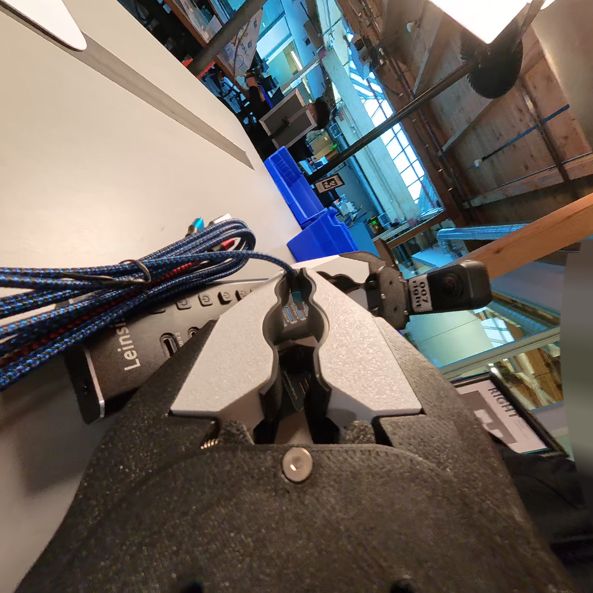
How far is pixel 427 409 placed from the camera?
64 mm

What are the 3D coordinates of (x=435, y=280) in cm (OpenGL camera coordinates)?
(14.2, 1.6, -25.4)

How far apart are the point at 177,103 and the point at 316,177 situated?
4.184 ft

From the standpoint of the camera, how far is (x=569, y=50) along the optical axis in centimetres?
144.4

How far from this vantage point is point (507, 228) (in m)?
3.517

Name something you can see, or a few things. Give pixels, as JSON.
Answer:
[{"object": "blue braided cable", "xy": [128, 272]}]

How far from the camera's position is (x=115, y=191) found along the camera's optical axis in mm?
168

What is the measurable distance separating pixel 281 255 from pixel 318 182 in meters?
2.742

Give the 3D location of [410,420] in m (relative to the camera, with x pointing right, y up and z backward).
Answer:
(0.029, -0.031, -0.062)

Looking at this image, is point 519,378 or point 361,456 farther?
point 519,378

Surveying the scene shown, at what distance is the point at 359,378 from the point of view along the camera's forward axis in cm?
7.2

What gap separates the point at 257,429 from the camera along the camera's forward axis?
0.560 feet

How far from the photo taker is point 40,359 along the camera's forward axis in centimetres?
7.5

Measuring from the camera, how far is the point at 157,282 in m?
0.116

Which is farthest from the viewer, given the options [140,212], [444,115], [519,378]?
[519,378]

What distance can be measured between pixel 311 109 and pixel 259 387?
6.778 ft

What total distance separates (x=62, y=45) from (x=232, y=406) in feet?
0.991

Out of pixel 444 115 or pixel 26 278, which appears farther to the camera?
pixel 444 115
